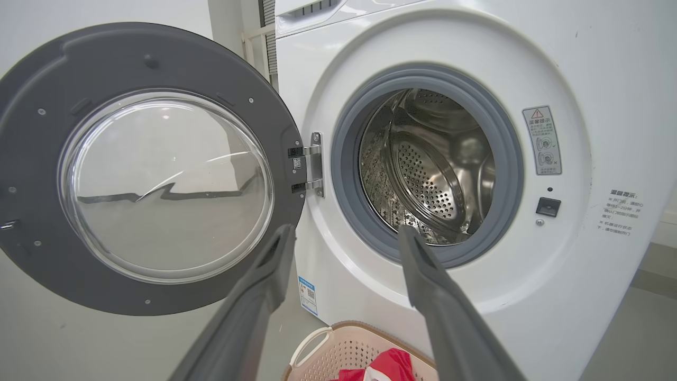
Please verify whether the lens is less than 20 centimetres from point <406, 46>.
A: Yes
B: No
B
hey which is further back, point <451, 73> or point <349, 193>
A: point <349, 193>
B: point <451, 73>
A
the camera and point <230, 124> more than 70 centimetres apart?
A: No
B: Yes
A
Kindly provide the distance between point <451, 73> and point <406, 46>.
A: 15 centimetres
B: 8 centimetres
B
